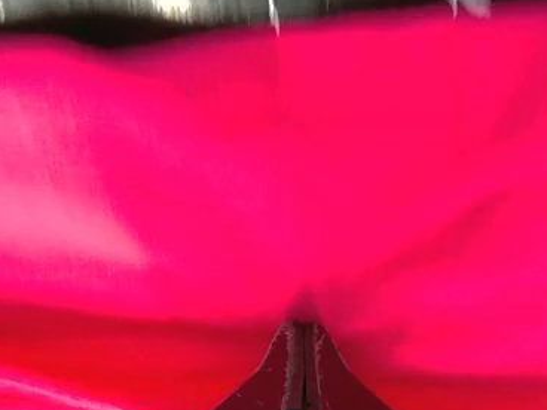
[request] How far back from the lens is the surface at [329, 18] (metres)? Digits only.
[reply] 0.104
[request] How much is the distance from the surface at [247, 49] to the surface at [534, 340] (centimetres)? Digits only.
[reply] 8.9
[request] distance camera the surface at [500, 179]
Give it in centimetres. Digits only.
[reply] 10.8
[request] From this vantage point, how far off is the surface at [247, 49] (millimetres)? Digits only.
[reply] 106
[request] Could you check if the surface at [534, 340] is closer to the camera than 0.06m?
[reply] No.
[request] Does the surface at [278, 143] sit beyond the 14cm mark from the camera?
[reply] No.
